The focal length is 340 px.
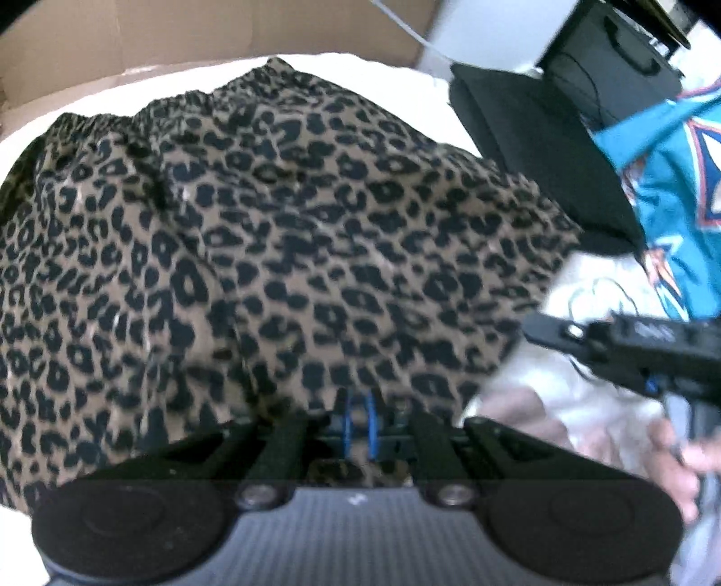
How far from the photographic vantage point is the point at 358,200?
24.1 cm

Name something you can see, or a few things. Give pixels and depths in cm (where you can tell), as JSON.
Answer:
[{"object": "leopard-print garment", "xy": [280, 252], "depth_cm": 21.1}, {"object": "teal jersey", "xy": [675, 180]}, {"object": "black garment", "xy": [531, 135], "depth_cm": 30.8}]

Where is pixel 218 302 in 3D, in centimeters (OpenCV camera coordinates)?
(-8.2, -0.7, 18.5)

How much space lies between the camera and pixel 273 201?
0.741 feet

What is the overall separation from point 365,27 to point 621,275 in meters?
0.471

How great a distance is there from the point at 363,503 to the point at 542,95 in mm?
546

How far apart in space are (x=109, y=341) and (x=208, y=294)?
7.4 centimetres

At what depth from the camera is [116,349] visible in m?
0.163

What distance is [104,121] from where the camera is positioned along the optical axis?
195mm

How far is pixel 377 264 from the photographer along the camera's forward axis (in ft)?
0.736

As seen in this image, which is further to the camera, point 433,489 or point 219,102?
point 219,102

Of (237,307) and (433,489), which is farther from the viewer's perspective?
(237,307)

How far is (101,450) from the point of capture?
13.8 cm

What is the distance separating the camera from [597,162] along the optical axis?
33.2 cm

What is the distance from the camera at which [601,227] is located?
0.978 feet

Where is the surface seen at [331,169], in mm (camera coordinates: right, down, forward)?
(-21, -112, 241)

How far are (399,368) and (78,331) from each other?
0.213 meters

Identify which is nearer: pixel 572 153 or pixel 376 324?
pixel 376 324
